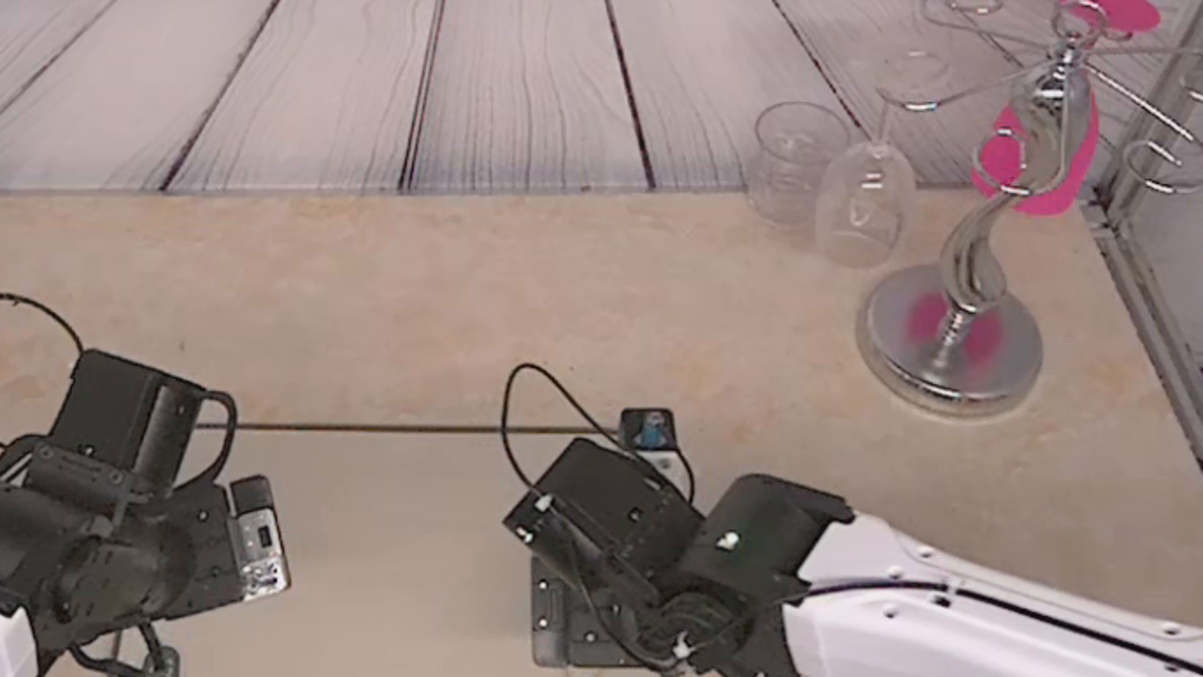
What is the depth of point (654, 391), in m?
1.09
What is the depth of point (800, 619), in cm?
55.1
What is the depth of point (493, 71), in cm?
116.6
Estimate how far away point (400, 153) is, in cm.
124.0
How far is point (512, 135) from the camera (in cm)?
122.5
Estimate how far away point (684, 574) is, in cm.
58.4
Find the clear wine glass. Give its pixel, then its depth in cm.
(863, 195), 103.7 cm
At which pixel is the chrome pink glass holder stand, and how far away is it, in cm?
(932, 341), 111.8 cm
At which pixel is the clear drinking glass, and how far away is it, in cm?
(788, 139), 121.9 cm
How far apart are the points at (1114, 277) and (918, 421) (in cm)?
27.4
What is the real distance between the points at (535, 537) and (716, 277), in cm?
57.8
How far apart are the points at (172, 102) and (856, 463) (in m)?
0.67
